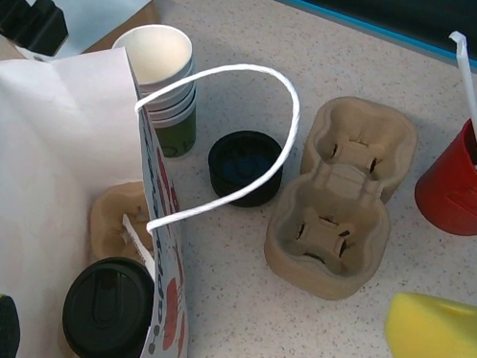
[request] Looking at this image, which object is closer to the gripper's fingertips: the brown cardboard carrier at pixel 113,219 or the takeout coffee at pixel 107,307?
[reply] takeout coffee
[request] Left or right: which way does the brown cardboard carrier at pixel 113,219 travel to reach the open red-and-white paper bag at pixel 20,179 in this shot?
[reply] left
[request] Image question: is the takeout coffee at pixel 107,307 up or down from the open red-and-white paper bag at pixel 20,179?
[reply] down
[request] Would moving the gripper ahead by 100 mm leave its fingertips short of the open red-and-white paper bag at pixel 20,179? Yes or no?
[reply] Yes.
